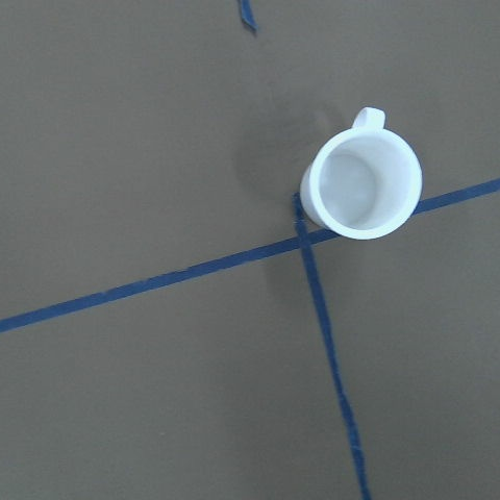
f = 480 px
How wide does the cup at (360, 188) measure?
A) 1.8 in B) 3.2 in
B
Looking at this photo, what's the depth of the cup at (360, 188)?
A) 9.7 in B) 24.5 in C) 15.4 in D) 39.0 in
C
